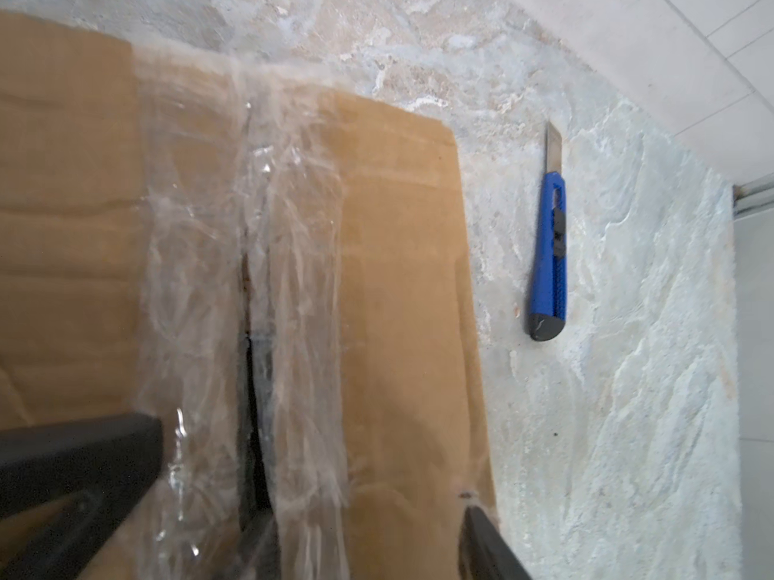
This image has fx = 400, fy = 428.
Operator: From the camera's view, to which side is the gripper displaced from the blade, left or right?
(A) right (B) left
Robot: (B) left
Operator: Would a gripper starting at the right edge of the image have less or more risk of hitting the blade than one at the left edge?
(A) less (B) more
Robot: (B) more
